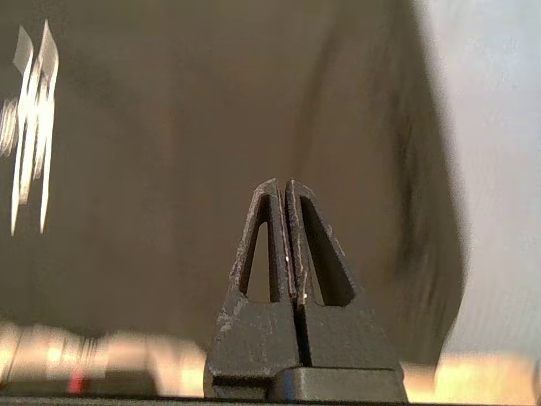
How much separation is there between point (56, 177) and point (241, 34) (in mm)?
214

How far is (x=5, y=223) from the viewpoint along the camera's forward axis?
312 mm

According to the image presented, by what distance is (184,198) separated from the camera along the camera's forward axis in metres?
0.313

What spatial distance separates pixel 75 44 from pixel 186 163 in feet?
0.558

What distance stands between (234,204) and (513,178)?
8.90 inches

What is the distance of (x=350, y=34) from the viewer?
331 millimetres

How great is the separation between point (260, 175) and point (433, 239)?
0.486 ft

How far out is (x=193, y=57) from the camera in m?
0.333

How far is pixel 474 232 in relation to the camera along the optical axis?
11.47 inches

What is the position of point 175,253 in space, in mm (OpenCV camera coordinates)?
(-82, 43, 307)

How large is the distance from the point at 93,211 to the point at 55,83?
5.26 inches

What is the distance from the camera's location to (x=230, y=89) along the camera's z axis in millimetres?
326

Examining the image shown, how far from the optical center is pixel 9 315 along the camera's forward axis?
0.986ft

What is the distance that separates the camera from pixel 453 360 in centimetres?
28.7

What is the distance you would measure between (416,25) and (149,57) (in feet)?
0.811

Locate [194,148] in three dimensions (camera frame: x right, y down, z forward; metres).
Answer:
(-0.068, -0.048, 0.319)

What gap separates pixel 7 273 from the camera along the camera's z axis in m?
0.304

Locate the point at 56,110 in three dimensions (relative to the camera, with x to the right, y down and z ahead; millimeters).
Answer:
(-202, -88, 331)
